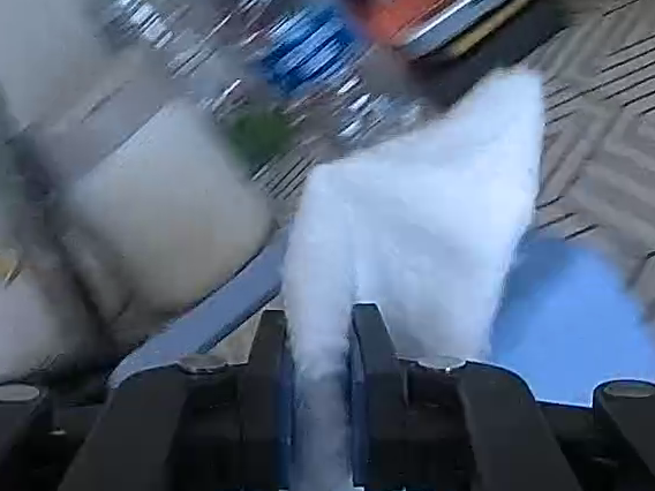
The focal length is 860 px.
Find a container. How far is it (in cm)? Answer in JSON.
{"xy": [149, 178], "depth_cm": 40.2}
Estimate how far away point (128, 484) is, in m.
0.070
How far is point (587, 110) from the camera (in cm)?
34.5
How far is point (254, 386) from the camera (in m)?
0.100
